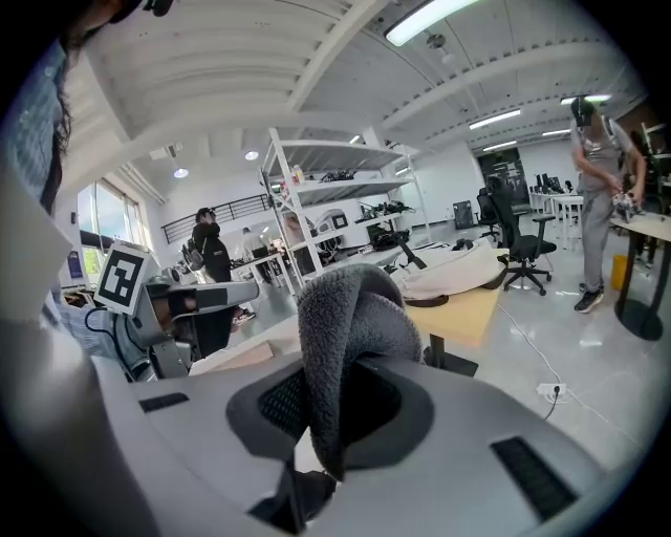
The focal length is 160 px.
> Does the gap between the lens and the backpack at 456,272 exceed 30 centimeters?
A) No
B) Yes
B
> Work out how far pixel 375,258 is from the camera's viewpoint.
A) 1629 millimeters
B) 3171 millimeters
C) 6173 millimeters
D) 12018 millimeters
A
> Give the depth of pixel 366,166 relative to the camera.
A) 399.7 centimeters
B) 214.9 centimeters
B
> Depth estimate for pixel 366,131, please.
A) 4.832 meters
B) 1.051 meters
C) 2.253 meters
C
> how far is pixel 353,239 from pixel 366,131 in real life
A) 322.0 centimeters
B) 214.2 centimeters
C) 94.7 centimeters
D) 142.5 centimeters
A
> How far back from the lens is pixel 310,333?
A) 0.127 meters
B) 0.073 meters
B
